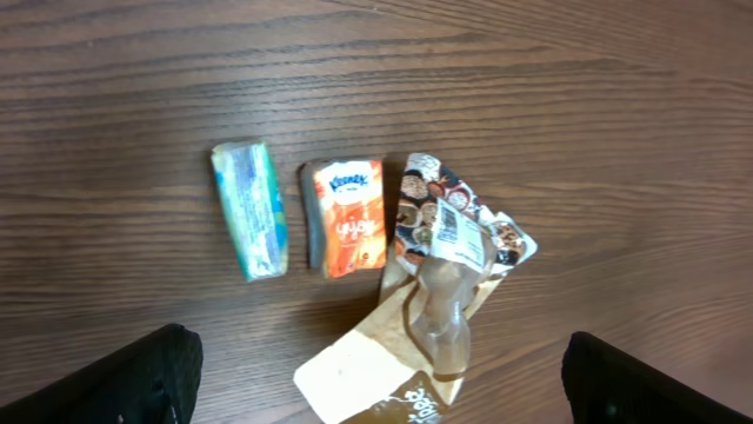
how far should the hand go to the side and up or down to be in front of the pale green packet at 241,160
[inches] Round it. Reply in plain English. Adjust 3 inches to the left and 0 inches up.
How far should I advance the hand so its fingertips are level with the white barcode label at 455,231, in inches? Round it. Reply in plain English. I'd say 6 inches.
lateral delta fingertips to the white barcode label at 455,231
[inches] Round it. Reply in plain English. It comes to 2 inches to the right.
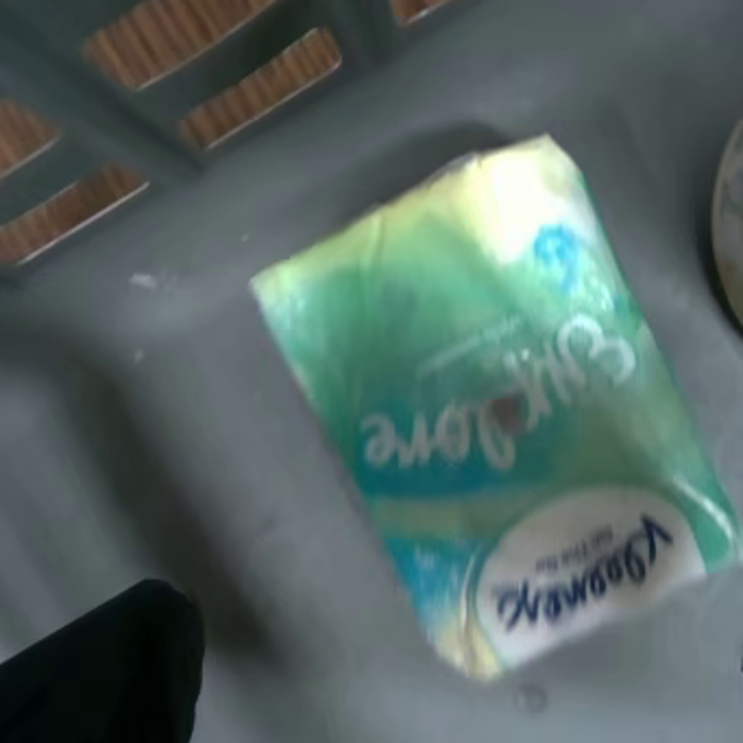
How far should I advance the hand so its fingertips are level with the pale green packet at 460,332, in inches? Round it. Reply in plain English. I'd say 1 inch.
